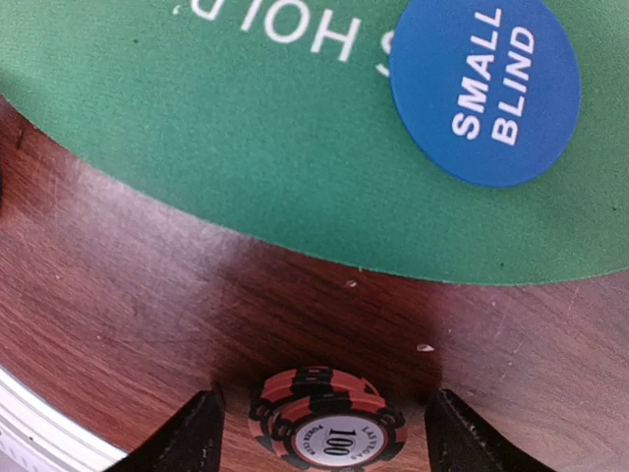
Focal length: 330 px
Calculate the distance from the brown wooden table located at <119, 296> to the small red stripe-edged poker chip located at <329, 431>. Report lengths in cm.
Approx. 7.1 centimetres.
Am I right that the brown wooden table located at <119, 296> is closer to the camera than point <366, 54>, or not? Write 1 for yes and 0 for no.
0
What's the z-distance of the small red stripe-edged poker chip located at <329, 431> from the camera in cm?
Approx. 8.0 centimetres.
